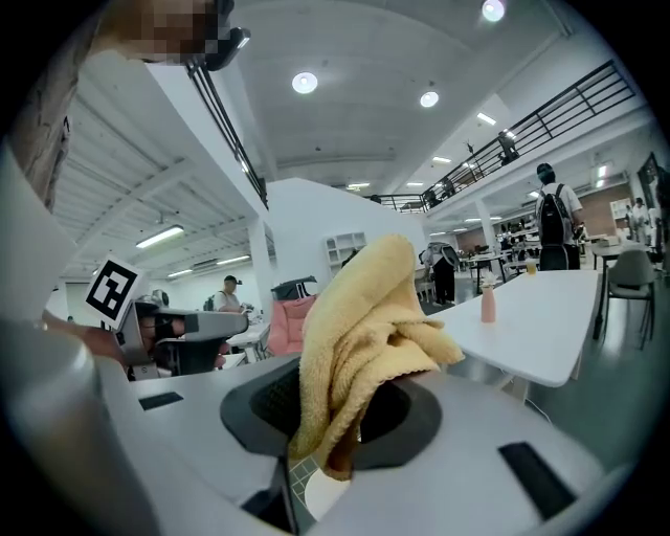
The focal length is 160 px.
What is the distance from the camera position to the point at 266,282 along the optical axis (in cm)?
248.6

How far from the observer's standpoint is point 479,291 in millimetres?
2850

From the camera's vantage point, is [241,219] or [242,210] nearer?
[242,210]

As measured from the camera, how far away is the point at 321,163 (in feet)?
18.468

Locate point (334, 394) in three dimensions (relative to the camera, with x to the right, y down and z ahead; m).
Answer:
(-0.001, 0.070, 0.074)

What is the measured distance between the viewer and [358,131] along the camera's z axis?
14.513 ft

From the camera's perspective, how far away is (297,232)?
3.468m

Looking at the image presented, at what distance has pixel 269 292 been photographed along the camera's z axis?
8.101ft

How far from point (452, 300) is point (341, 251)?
2.658 meters

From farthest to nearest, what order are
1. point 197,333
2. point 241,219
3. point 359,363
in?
point 241,219 → point 197,333 → point 359,363

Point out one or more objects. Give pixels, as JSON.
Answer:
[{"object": "cloth", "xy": [361, 335]}]

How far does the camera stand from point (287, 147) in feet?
14.521

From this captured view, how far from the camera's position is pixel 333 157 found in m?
5.566

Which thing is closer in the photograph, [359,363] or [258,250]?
[359,363]

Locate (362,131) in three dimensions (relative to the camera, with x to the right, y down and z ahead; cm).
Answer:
(94.6, -476.5, 443.9)

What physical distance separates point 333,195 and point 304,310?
3.070 meters

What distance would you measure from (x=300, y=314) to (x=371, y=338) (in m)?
1.734

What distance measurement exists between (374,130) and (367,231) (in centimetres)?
407.3
